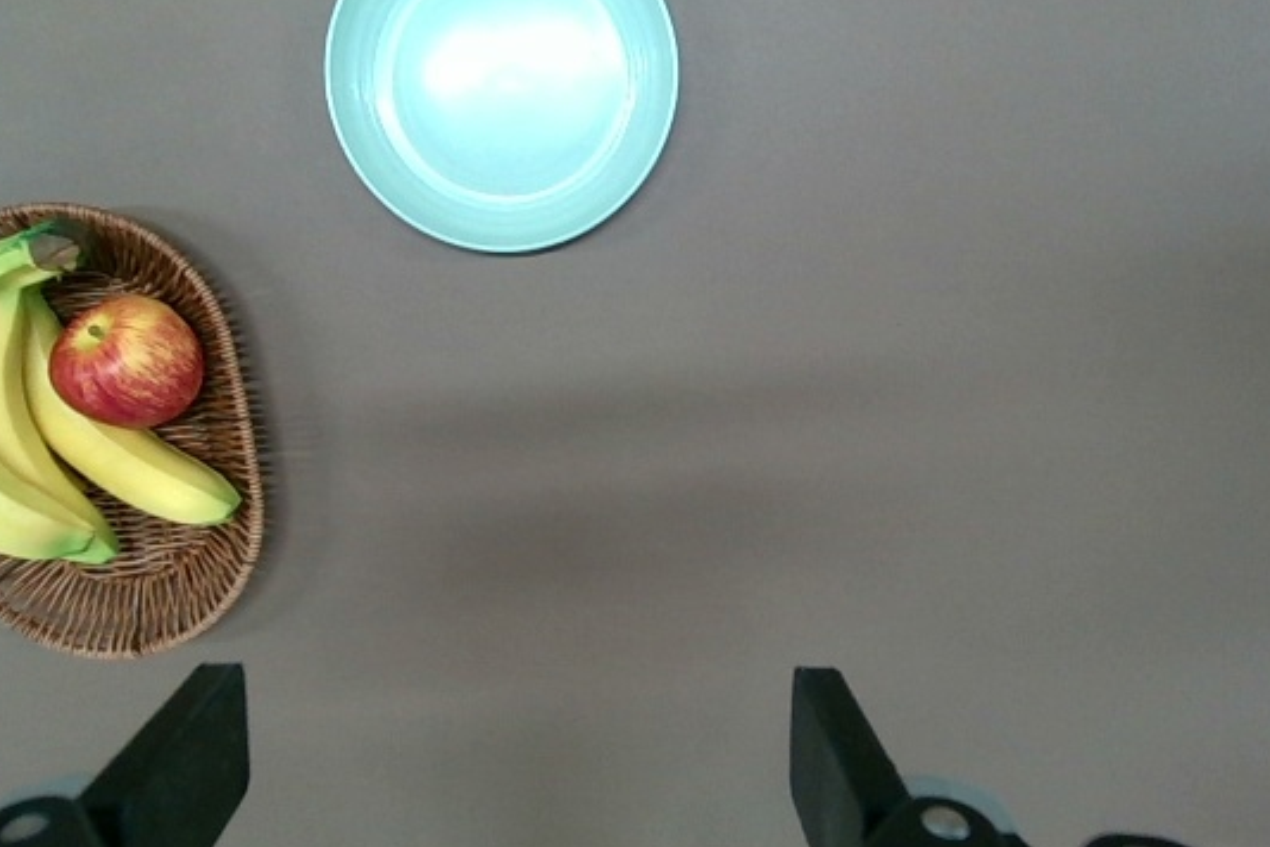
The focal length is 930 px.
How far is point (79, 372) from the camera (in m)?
0.494
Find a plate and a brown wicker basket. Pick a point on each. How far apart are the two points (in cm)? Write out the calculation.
Plate: pixel (503, 53), depth: about 53.2 cm
Brown wicker basket: pixel (174, 579), depth: about 57.9 cm
Gap across the image: about 38.1 cm
Depth gap = 57.9 - 53.2 = 4.7 cm
Total distance = sqrt(gap across the image^2 + depth gap^2) = sqrt(38.1^2 + 4.7^2) = 38.4 cm
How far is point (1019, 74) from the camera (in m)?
0.536
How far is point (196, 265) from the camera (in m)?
0.558
